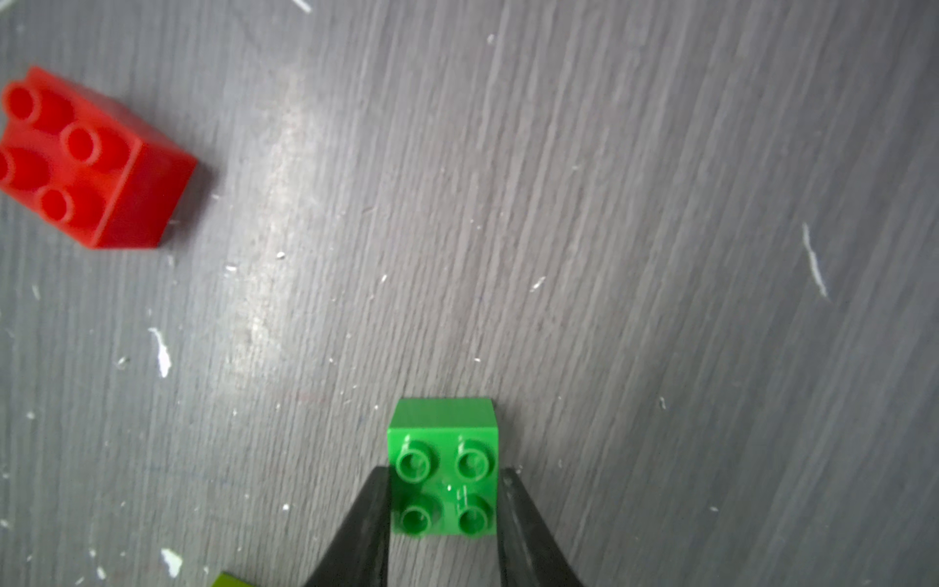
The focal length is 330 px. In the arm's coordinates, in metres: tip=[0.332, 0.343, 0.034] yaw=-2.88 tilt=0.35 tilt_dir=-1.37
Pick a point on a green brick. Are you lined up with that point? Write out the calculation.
Green brick: at (442, 432)
Going straight down, the gripper lands at: (459, 483)
Error right in the image ≈ -0.005 m
Error up in the image ≈ 0.017 m
Image right, in the arm's axes = (cos(yaw), sin(yaw)) = (cos(-2.88), sin(-2.88)) = (-0.966, -0.259)
Image up, in the arm's axes = (-sin(yaw), cos(yaw)) = (0.259, -0.966)
Move = error right * image right + error up * image up = -0.005 * (-0.966, -0.259) + 0.017 * (0.259, -0.966) = (0.009, -0.015) m
New position = tip + move = (0.332, 0.343) + (0.009, -0.015) = (0.341, 0.328) m
Distance to move = sqrt(0.009^2 + (-0.015)^2) = 0.017 m
Lined up (within 0.02 m)? 0.017 < 0.02, so yes
